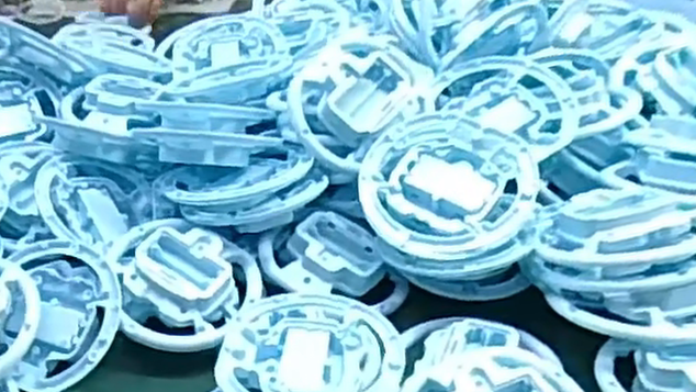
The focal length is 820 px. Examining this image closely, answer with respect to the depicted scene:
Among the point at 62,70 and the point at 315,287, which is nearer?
the point at 315,287

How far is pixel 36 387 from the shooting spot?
18.68 inches

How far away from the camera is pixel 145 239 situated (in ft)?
1.73

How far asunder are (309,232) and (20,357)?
0.21 metres

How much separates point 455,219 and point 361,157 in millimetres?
79

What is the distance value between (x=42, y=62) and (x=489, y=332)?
1.443 feet

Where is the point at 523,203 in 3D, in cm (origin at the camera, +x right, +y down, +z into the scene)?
(10.4, 0.6, 53.7)

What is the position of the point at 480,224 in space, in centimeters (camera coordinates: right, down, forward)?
(7.9, 1.9, 53.4)

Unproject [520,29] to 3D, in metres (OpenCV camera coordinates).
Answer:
(0.133, -0.131, 0.713)

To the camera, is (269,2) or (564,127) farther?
(269,2)

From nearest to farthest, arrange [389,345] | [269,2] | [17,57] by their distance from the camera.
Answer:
[389,345] → [17,57] → [269,2]

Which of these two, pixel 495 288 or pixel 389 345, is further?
pixel 495 288

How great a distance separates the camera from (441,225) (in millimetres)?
542

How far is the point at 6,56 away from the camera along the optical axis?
0.68 m

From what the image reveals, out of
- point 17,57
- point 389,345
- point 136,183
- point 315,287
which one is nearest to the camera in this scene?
point 389,345

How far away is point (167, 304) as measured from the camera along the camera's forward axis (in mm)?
505

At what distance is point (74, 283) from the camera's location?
52.0 centimetres

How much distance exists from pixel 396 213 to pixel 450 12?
0.24 metres

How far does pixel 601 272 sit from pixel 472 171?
10.1cm

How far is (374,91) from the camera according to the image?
1.968ft

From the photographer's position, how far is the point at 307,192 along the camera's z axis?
0.57 m

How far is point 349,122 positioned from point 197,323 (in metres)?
0.17

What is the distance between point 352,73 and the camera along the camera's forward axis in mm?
594
